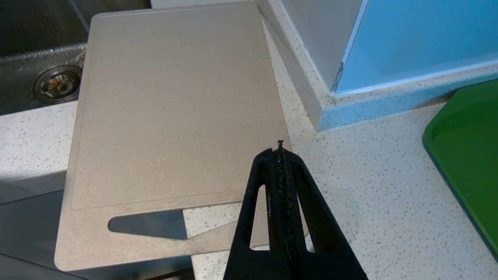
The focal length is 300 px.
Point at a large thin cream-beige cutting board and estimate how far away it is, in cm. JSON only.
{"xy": [179, 111], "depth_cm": 36.0}
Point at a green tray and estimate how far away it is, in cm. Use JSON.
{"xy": [485, 132], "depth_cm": 34.1}
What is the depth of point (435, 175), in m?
0.315
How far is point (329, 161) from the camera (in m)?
0.327
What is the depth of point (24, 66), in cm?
68.9
